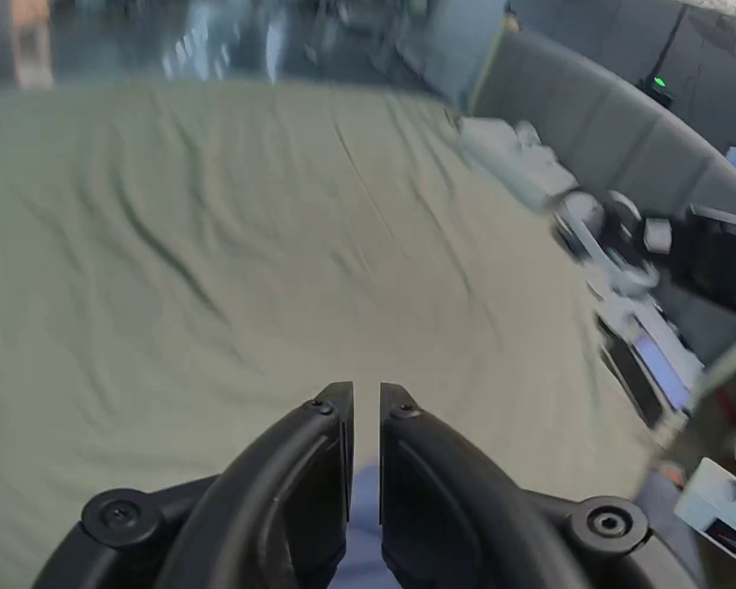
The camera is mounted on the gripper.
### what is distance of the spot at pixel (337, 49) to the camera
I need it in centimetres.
323

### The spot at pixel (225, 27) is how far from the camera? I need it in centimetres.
307

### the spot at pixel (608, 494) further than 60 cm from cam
no

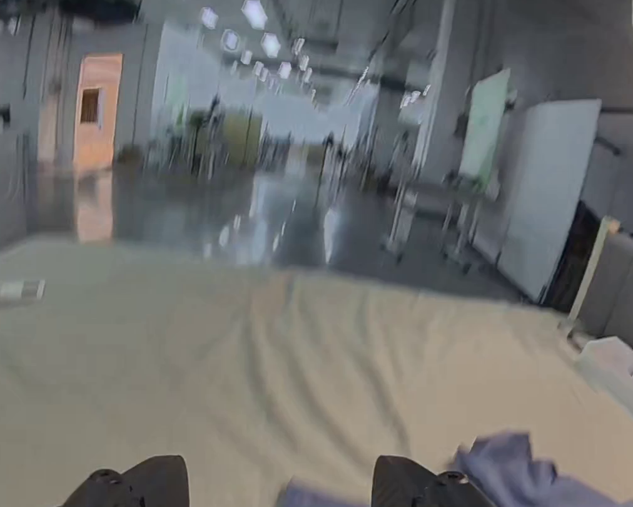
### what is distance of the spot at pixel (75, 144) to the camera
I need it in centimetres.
587

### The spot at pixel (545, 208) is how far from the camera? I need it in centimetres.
269

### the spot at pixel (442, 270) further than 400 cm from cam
no

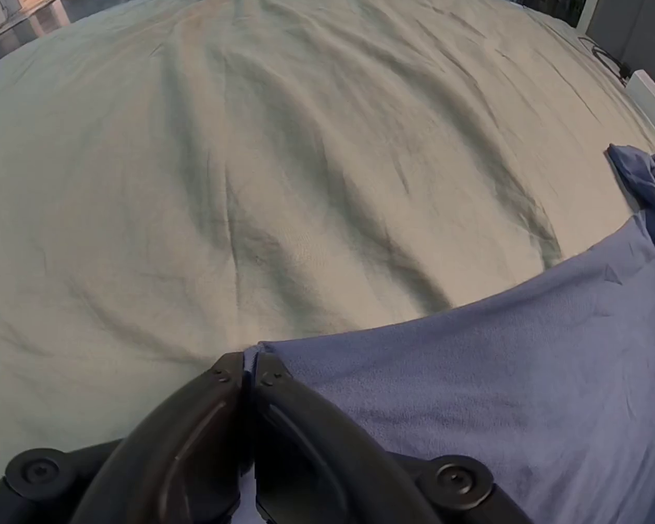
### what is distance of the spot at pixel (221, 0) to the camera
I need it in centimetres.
32

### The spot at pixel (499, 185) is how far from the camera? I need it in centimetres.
20

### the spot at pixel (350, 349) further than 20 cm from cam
no

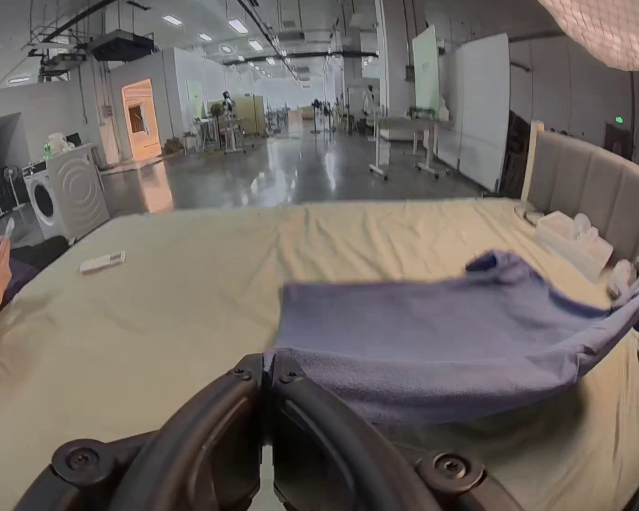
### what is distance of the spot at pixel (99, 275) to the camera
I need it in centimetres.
56

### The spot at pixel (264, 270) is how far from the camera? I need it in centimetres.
60

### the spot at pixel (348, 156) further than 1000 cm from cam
no

